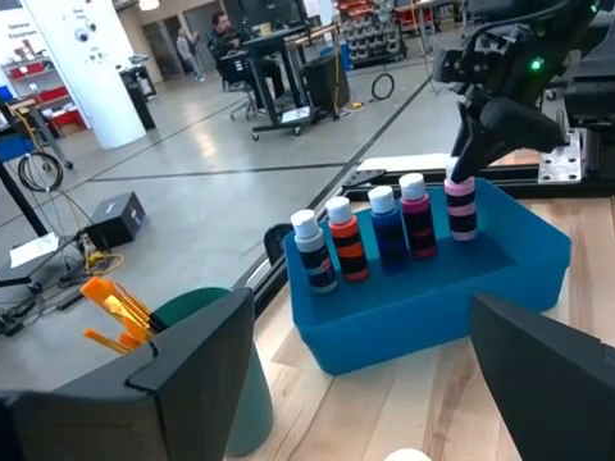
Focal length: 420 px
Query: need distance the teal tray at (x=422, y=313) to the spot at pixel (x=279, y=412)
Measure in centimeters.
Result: 15.2 cm
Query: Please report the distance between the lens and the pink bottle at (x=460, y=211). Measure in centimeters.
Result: 46.8 cm
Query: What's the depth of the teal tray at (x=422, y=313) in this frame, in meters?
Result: 0.351 m
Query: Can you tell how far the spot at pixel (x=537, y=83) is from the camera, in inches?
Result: 14.9 in
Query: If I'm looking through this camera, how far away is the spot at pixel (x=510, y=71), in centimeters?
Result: 37.8 cm
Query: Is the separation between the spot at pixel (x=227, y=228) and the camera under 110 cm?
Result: no
